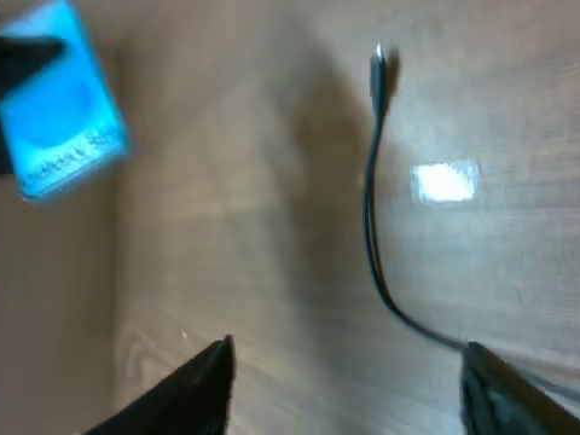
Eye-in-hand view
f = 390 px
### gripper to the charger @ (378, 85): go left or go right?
Right.

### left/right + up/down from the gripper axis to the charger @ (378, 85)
1.9 cm to the right and 4.3 cm up.

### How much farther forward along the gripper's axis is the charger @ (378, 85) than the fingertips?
19.6 cm.

